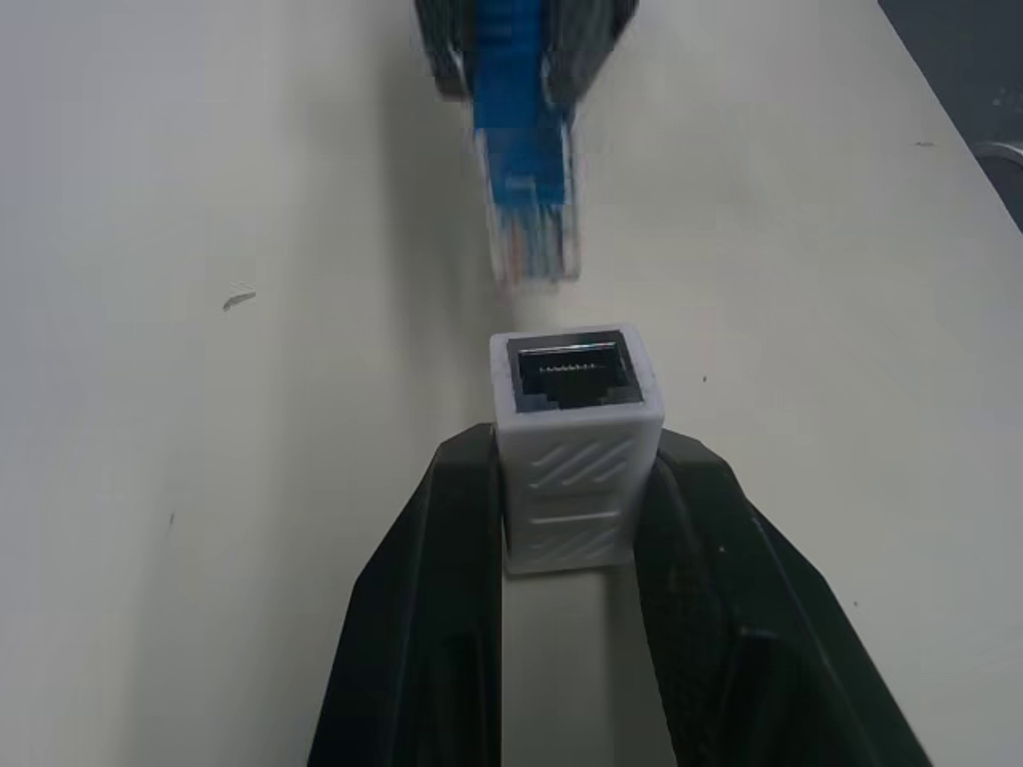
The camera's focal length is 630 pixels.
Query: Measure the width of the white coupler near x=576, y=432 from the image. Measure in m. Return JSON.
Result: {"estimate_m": 0.020}
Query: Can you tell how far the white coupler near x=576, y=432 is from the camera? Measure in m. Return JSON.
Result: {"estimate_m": 0.076}
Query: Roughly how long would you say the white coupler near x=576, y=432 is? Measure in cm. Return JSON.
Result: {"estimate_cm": 3.5}
